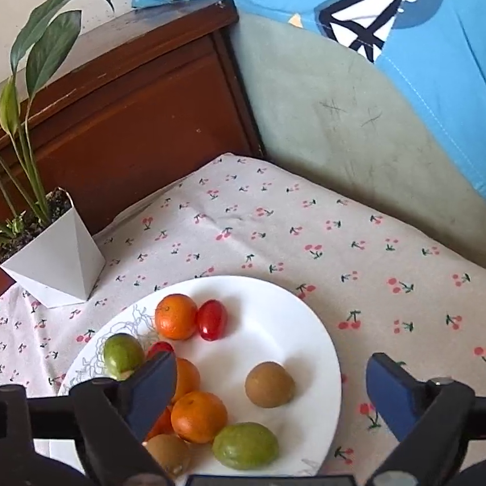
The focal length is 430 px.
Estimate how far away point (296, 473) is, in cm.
20.0
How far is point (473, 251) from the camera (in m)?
0.332
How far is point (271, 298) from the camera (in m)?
0.293
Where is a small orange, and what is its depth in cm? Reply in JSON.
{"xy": [197, 415], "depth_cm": 22.4}
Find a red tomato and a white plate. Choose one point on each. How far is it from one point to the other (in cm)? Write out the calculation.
Red tomato: pixel (210, 315), depth ≈ 28.7 cm
White plate: pixel (270, 325), depth ≈ 28.1 cm
Gap across the image ≈ 4.1 cm
Depth gap = 28.7 - 28.1 = 0.6 cm
Total distance = √(gap across the image² + depth gap²) = √(4.1² + 0.6²) = 4.1 cm
